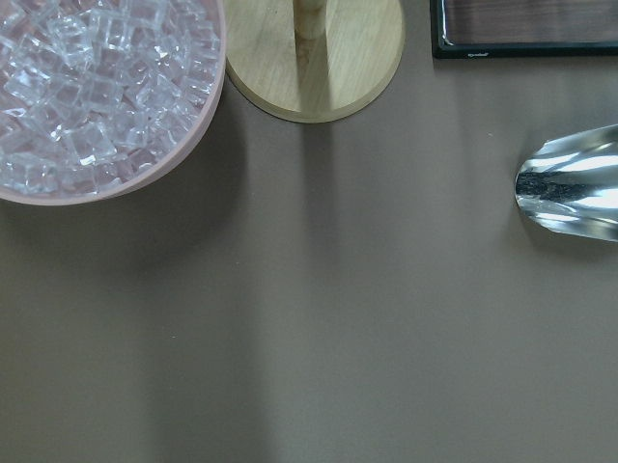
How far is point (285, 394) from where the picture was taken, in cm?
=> Around 35.1cm.
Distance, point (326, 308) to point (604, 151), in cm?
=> Around 24.8cm.
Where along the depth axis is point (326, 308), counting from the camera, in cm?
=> Around 35.6cm.
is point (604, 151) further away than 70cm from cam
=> No.
